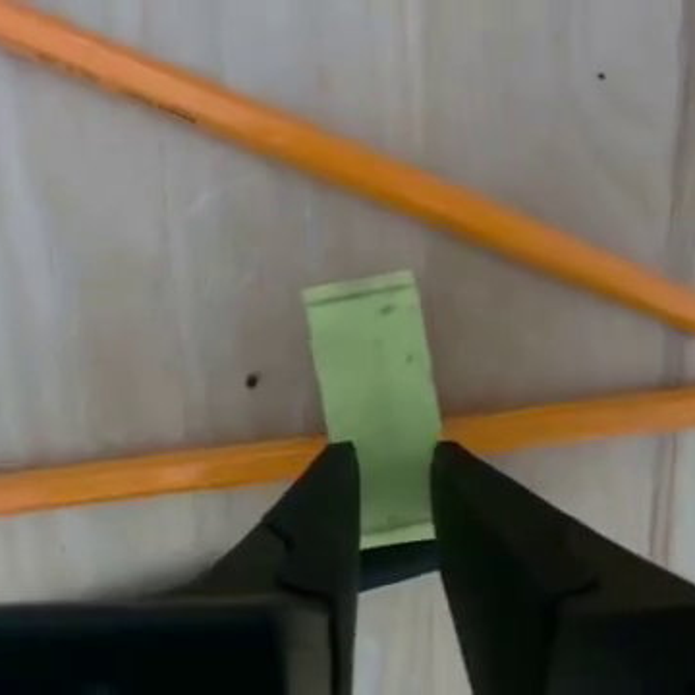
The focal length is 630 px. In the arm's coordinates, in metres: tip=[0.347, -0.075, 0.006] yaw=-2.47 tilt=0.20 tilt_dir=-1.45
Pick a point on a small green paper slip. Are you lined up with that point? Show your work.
Small green paper slip: at (371, 358)
Spot straight below the gripper: (390, 462)
Offset right in the picture ≈ -0.004 m
Offset up in the picture ≈ 0.019 m
Picture right, in the arm's axes = (cos(yaw), sin(yaw)) = (cos(-2.47), sin(-2.47)) = (-0.783, -0.622)
Picture up, in the arm's axes = (-sin(yaw), cos(yaw)) = (0.622, -0.783)
Move = offset right × picture right + offset up × picture up = -0.004 × (-0.783, -0.622) + 0.019 × (0.622, -0.783) = (0.015, -0.012) m
Target = tip + move = (0.347, -0.075) + (0.015, -0.012) = (0.362, -0.087) m
Length of the move = √(0.015² + (-0.012)²) = 0.019 m
Lined up (within 0.02 m)? 0.019 < 0.02, so yes
